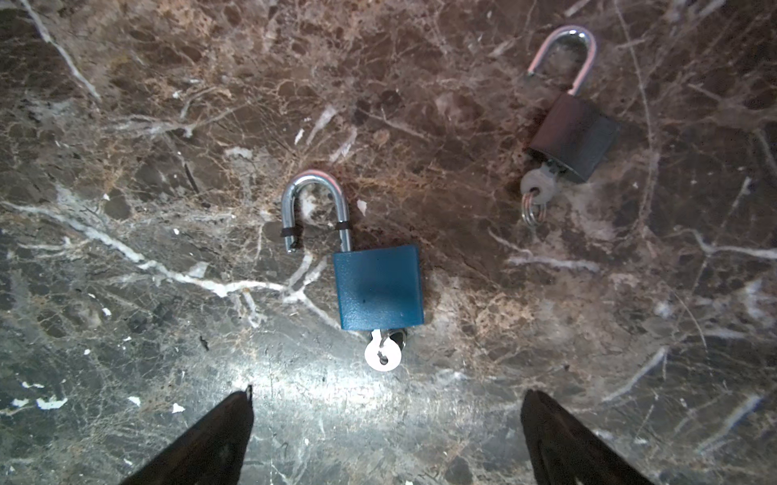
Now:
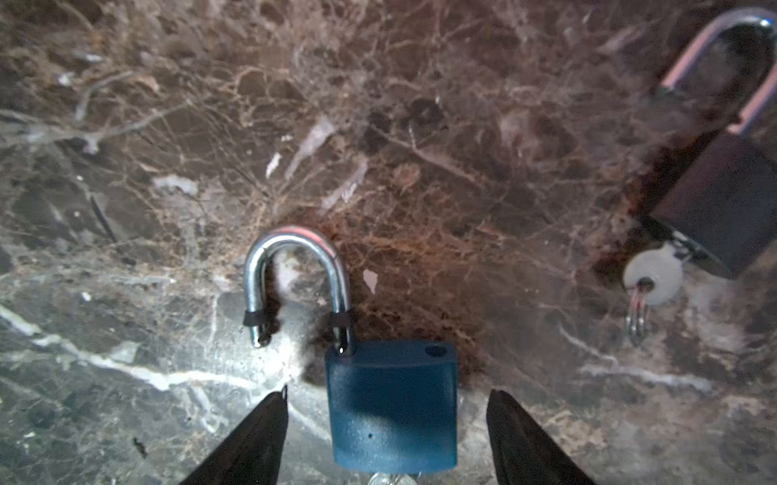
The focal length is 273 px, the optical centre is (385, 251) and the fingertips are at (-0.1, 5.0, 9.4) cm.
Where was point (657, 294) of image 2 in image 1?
[541, 196]
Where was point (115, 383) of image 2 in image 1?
[190, 294]
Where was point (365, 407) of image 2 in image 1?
[360, 281]
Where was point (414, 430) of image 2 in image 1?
[393, 295]
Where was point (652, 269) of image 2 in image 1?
[536, 181]
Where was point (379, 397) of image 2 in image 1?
[369, 274]
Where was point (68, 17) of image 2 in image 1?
[181, 59]
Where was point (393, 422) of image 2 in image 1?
[379, 290]
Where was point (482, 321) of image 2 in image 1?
[437, 230]
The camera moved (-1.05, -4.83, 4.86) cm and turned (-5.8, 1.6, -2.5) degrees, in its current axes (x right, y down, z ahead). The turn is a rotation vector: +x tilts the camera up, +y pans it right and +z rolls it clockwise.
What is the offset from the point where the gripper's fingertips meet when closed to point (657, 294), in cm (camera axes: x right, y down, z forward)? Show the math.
In image 1: (541, 196)
Lens distortion: small
Without the rotation = (541, 196) rotated by (5.8, -1.6, 2.5) degrees = (538, 175)
Parallax in x = 538 - 657 = -119 px
Pixels from centre = 538 - 385 = 153 px
Depth = (focal length * move right - pixels from centre * move ahead) / parallax = (273 * (-1.05) - 153 * 4.86) / (-119) = (-286.65 - 743.58) / (-119) = -1030.23 / (-119) = 8.7 cm
Right of the camera = (x - centre x) * depth / focal length = (657 - 385) * 8.7 / 273 = 8.7 cm
Down from the camera = (y - centre y) * depth / focal length = (294 - 251) * 8.7 / 273 = 1.4 cm
From the fingertips = (right, down, depth) - fingertips = (8.7, 1.4, 8.7) - (-0.1, 5.0, 9.4) = (8.8, -3.6, -0.7) cm
If I closed now, would that point be between the fingertips? no
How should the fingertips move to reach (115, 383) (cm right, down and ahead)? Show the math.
In image 1: (190, 294)
Lens distortion: small
Without the rotation = (190, 294) rotated by (5.8, -1.6, 2.5) degrees = (179, 258)
Parallax in y = 258 - 383 = -125 px
Pixels from centre = 258 - 251 = 7 px
Depth = (focal length * move down - pixels from centre * move ahead) / parallax = (273 * (-4.83) - 7 * 4.86) / (-125) = (-1318.59 - 34.02) / (-125) = -1352.61 / (-125) = 10.8 cm
Right of the camera ≈ -10.7 cm
Down from the camera ≈ 4.9 cm
From the fingertips = (right, down, depth) - fingertips = (-10.7, 4.9, 10.8) - (-0.1, 5.0, 9.4) = (-10.6, -0.1, 1.4) cm
If I closed now, would that point be between the fingertips? no
